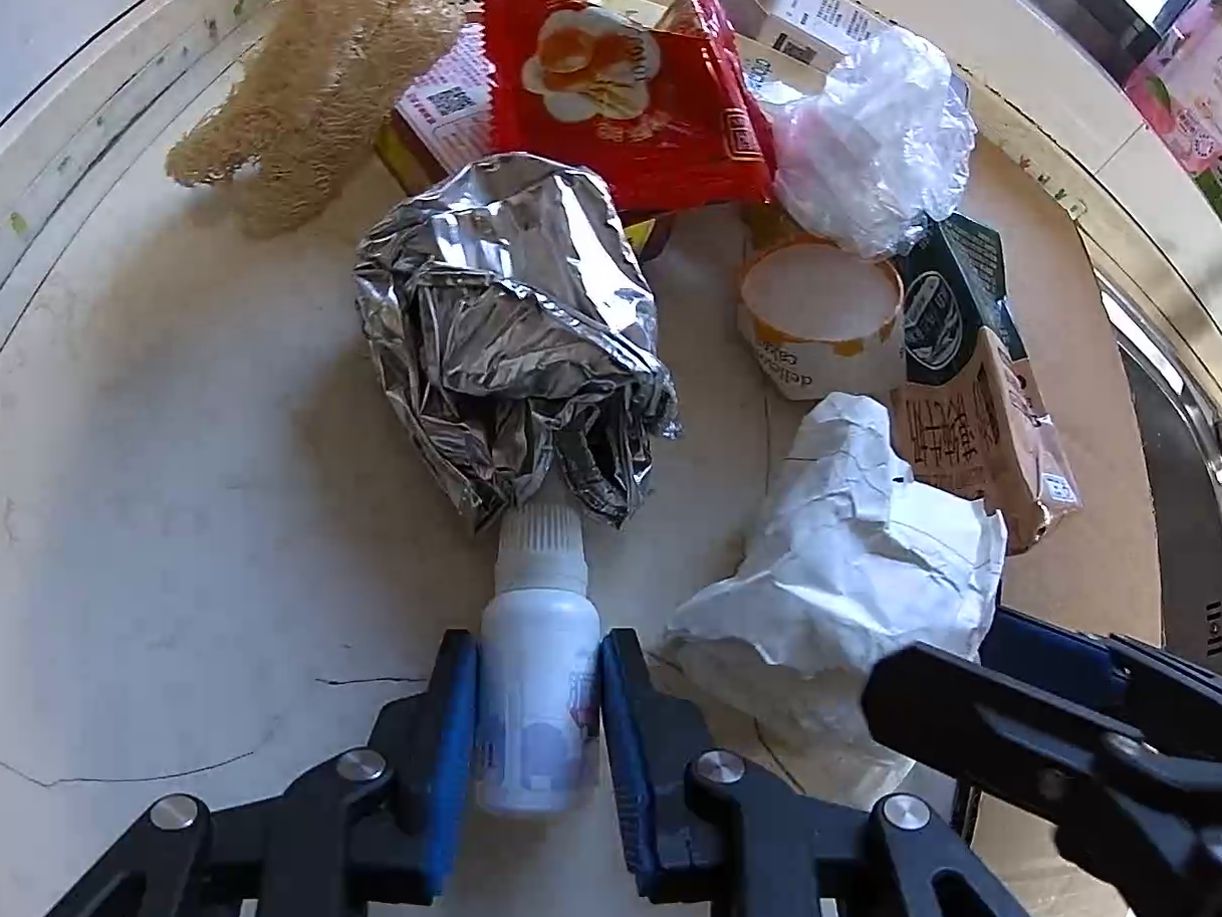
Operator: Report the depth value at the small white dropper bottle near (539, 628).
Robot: About 11.3 cm.
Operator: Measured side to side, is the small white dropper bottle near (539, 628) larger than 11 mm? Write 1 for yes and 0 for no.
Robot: 1
